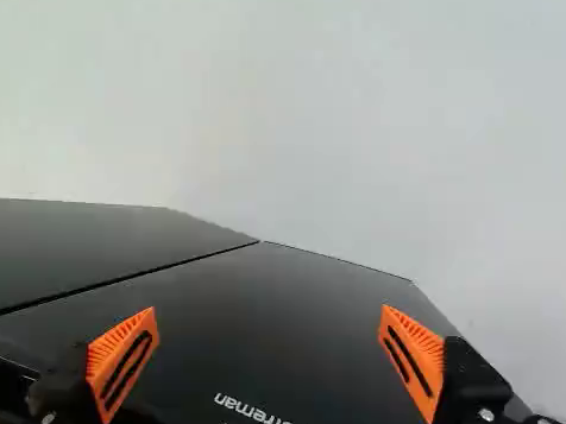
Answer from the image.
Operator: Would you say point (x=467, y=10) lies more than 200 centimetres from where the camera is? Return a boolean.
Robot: False
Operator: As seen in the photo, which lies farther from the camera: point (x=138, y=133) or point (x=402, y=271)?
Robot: Point (x=138, y=133)
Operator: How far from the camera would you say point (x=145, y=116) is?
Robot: 106.1 centimetres
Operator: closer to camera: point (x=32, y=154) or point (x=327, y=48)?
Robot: Point (x=327, y=48)
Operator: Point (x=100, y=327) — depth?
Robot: 20.5 centimetres
